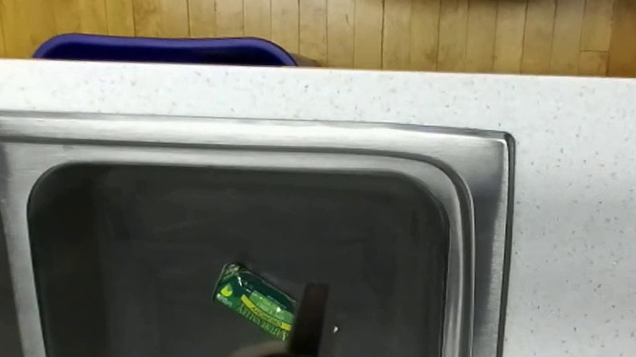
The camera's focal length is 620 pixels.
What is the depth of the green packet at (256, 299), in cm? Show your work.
Actual size ≈ 4.6 cm
Edges: (245, 318), (268, 282)
Size in pixels = √((268 - 245)² + (318 - 282)²) = 43 px
Depth = focal length · actual size / size in pixels = 620 · 4.6 / 43 = 66.3 cm
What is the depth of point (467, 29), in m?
1.289
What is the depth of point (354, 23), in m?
1.302
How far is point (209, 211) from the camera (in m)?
0.642
